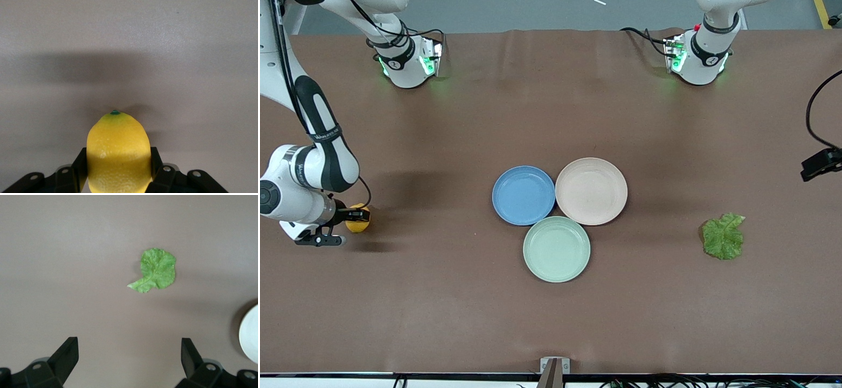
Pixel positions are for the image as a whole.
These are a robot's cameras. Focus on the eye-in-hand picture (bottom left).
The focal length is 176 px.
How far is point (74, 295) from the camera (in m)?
0.58
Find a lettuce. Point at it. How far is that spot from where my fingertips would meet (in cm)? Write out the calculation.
Where the fingertips would meet: at (129, 347), depth ≈ 16.4 cm
Lettuce: at (155, 270), depth ≈ 54.8 cm
Ahead = object depth − fingertip depth = 54.8 − 16.4 = 38.4 cm
Right of the fingertips ≈ 5.7 cm
Down from the fingertips ≈ -9.7 cm
Total distance = √(ahead² + right² + down²) = √(38.4² + 5.7² + (-9.7)²) = 40.0 cm
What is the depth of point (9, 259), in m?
0.58
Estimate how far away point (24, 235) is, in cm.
56.1
